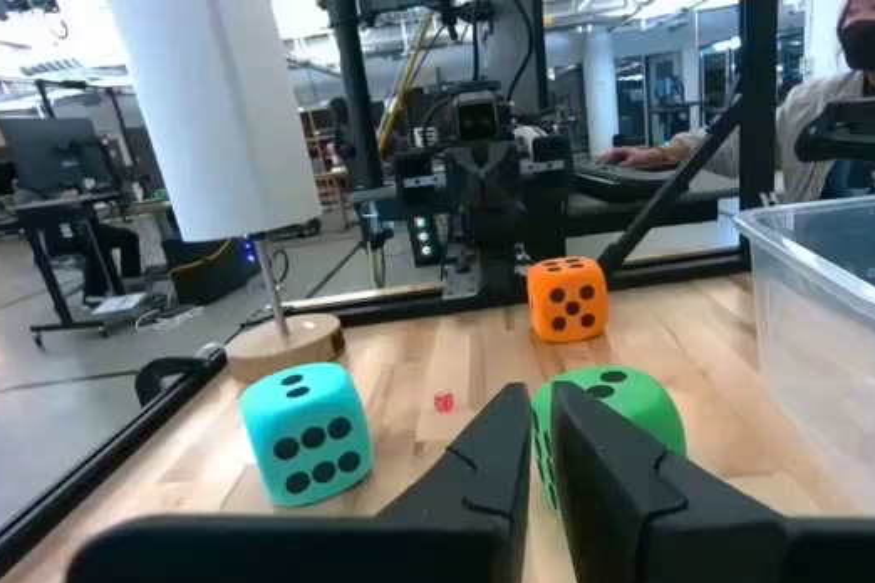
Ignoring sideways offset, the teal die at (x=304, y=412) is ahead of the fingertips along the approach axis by 23.1 cm.
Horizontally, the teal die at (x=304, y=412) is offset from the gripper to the left.
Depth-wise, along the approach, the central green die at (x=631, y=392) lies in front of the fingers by 19.5 cm.
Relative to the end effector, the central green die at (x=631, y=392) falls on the right.
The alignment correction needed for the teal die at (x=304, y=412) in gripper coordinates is 14.2 cm to the left and 14.3 cm down.
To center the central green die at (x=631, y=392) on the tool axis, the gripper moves 7.3 cm to the right and 10.7 cm down.
